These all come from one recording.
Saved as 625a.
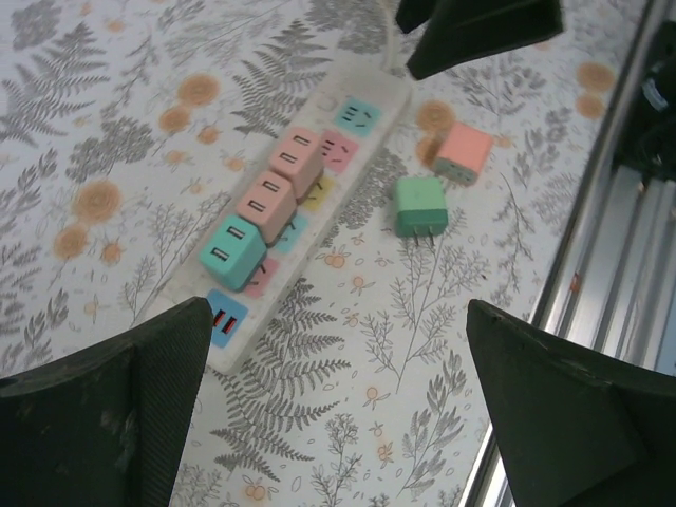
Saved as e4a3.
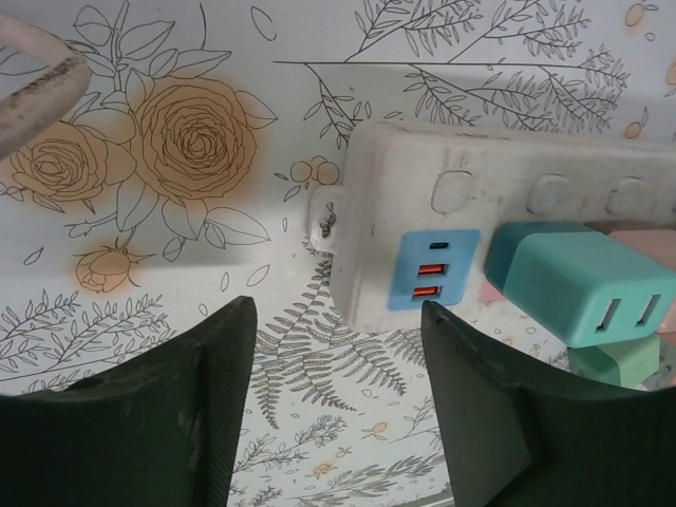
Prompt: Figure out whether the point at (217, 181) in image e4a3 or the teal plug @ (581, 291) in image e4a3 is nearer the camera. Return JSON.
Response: {"value": "teal plug @ (581, 291) in image e4a3"}

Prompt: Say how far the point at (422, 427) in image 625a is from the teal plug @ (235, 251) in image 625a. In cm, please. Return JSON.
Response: {"value_cm": 18.9}

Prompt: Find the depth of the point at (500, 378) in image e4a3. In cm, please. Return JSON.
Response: {"value_cm": 7.6}

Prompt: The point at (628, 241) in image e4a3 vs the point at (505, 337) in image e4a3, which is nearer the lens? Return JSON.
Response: {"value": "point at (628, 241) in image e4a3"}

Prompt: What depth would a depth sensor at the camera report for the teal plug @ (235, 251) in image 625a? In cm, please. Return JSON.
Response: {"value_cm": 27.3}

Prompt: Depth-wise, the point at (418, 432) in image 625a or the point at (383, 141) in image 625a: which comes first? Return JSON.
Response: {"value": "point at (418, 432) in image 625a"}

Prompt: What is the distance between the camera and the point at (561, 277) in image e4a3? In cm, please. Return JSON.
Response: {"value_cm": 12.8}

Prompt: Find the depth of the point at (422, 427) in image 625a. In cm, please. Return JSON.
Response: {"value_cm": 30.8}

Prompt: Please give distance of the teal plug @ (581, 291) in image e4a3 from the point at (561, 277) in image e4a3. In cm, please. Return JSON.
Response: {"value_cm": 0.8}

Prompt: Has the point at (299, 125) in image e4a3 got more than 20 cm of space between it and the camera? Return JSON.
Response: {"value": false}

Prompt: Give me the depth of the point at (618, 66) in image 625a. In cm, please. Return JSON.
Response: {"value_cm": 43.4}

